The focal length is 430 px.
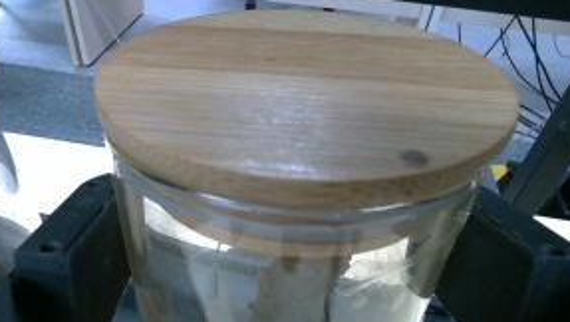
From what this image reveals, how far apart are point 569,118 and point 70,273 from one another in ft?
0.508

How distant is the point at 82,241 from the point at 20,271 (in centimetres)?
1.0

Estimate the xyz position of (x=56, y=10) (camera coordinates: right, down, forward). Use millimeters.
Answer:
(-1076, -709, 1929)

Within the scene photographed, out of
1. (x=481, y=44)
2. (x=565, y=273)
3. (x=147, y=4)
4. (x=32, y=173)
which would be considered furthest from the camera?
(x=147, y=4)

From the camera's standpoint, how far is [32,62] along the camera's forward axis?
157.1cm

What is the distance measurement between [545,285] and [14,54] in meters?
1.948

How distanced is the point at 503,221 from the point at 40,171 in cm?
29.8

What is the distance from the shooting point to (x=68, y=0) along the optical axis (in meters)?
1.395

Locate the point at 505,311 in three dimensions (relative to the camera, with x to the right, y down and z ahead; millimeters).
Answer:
(37, 26, 78)

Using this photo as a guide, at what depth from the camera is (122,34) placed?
1.802m

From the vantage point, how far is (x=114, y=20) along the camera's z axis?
1.710 metres

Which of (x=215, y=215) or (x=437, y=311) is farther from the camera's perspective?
(x=437, y=311)

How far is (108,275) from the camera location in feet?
0.256

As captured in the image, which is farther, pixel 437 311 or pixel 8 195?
pixel 437 311

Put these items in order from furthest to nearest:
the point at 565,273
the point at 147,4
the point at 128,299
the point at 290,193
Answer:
the point at 147,4 > the point at 128,299 > the point at 565,273 > the point at 290,193

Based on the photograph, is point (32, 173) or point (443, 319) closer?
point (443, 319)

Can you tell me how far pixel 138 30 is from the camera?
1.848 metres

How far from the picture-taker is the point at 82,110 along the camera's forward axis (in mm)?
1393

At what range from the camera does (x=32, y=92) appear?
4.688 ft

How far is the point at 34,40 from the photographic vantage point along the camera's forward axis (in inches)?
66.96

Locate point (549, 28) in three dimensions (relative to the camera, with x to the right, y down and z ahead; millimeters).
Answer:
(747, -376, 1327)

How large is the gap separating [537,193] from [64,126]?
55.44 inches

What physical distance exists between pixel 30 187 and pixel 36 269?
0.830 ft
